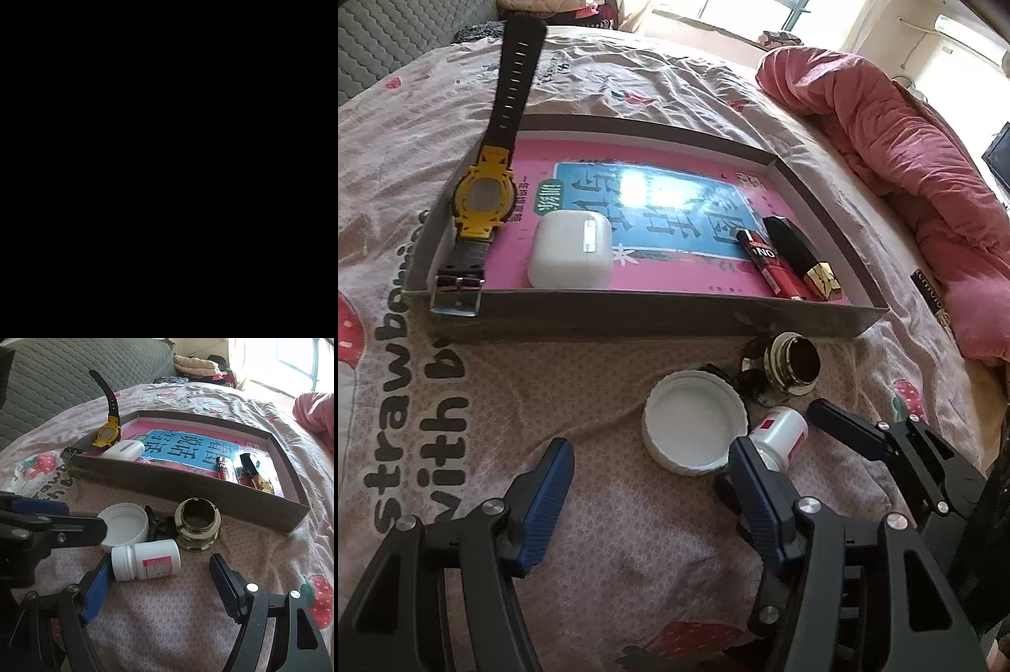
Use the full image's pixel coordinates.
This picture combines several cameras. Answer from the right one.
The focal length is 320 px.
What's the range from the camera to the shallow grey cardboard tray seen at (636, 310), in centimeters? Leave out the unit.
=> 14.7
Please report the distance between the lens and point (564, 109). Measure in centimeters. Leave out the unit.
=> 30.3
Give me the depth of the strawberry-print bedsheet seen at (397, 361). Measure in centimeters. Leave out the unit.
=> 11.4
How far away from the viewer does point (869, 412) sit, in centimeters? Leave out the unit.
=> 20.1
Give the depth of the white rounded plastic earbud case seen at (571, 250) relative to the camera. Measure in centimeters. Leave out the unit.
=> 15.1
